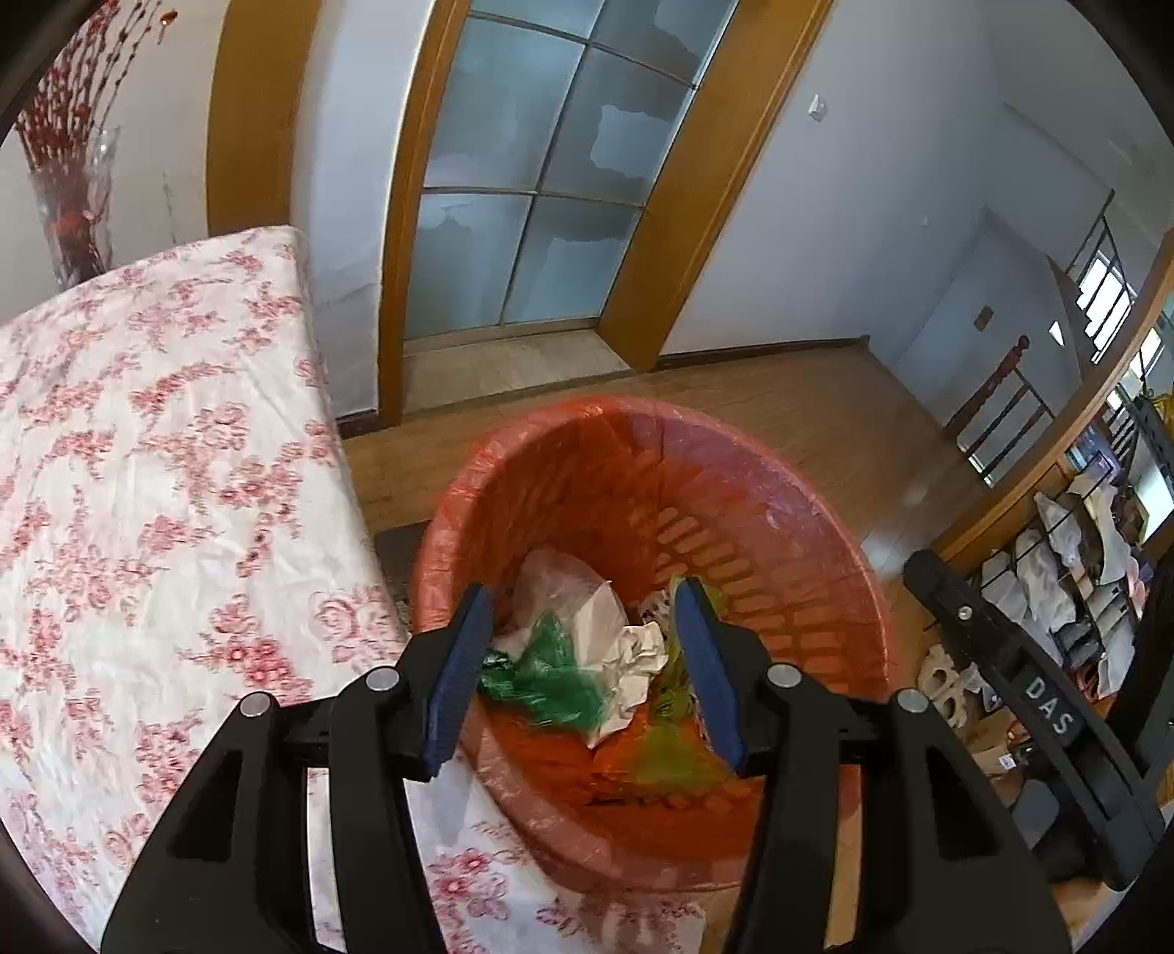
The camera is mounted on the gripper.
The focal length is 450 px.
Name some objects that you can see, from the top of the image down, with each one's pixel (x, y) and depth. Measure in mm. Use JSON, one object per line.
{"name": "glass paneled door", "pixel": [559, 121], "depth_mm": 993}
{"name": "red plastic basket", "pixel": [646, 493], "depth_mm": 340}
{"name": "clear plastic bag", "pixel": [549, 580], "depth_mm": 341}
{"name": "green plastic bag", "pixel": [547, 681], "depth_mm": 295}

